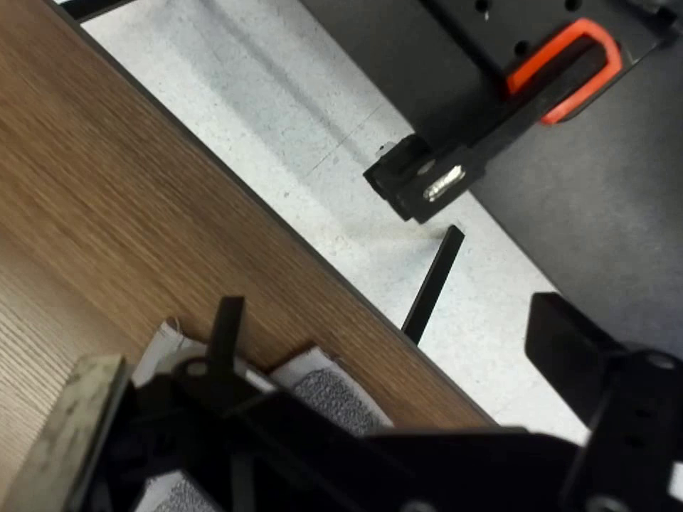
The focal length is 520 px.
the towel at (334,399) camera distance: 0.290 metres
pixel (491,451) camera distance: 0.093 metres
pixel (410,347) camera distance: 0.291 metres
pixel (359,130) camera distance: 1.039 metres
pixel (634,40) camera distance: 0.252 metres
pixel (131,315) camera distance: 0.287 metres
